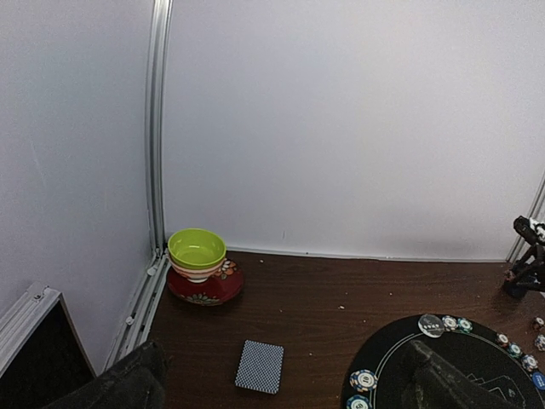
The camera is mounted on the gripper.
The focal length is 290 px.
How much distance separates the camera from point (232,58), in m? 0.515 m
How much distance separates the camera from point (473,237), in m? 0.763 m
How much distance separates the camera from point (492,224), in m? 0.751 m
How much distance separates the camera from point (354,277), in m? 0.648 m
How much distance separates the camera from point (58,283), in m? 0.275 m
